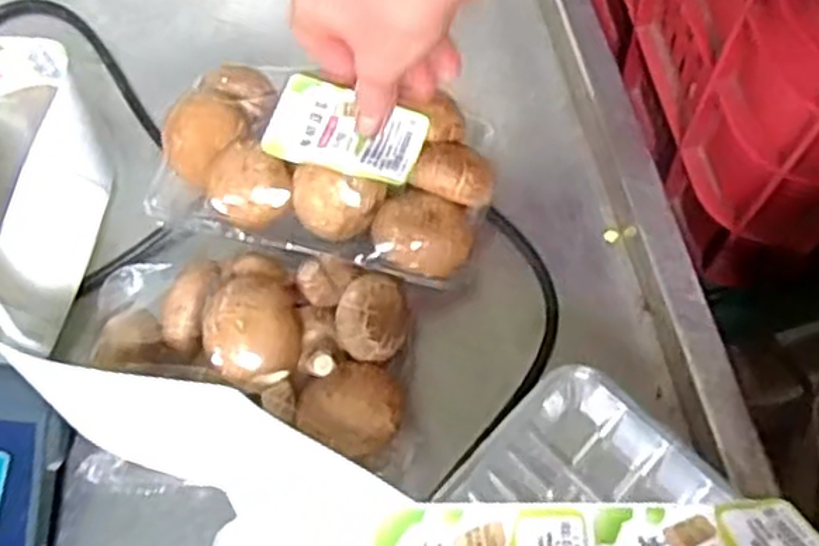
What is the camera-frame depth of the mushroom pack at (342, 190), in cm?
48.7
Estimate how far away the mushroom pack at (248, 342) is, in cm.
46.6
